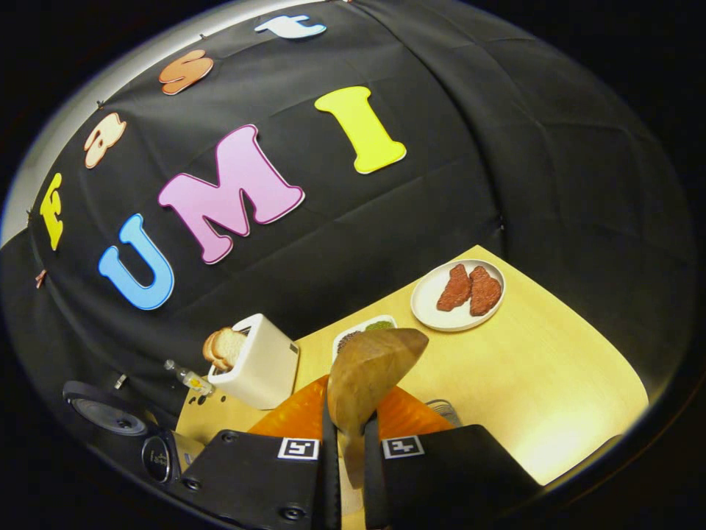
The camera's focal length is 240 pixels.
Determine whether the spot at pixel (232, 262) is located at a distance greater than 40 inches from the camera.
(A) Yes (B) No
B
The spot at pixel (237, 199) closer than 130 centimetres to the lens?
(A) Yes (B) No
A
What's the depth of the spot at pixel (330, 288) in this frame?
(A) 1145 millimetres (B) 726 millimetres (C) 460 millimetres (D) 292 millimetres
B
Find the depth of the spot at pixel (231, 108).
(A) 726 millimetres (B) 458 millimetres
B
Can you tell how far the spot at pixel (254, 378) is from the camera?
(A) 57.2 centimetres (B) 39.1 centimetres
B
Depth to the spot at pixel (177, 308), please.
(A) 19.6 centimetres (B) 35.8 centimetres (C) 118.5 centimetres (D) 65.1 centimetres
D
